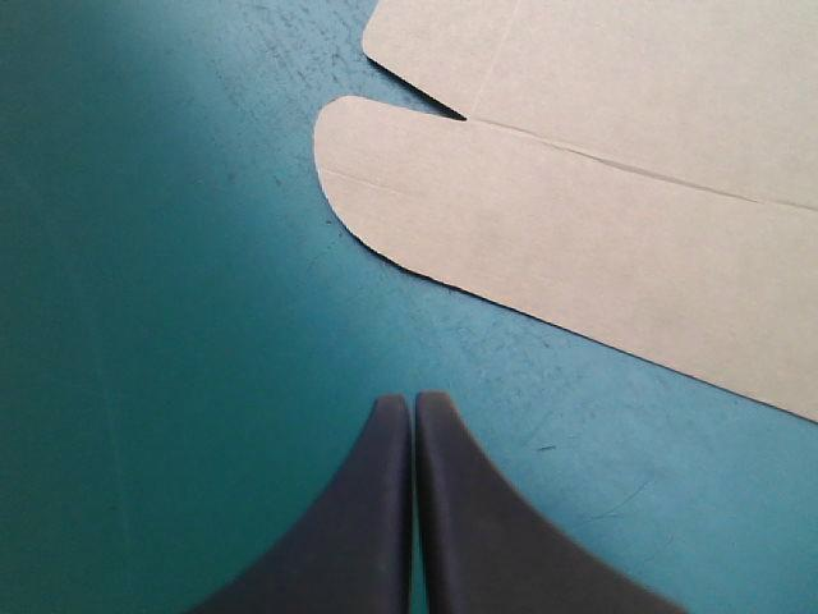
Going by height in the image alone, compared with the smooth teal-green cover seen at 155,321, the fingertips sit lower.
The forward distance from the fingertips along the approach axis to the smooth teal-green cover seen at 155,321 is 0.26 metres.
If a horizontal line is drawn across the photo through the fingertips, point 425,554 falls below it.
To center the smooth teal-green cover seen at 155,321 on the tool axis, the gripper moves 0.15 metres to the left and 0.09 metres down.
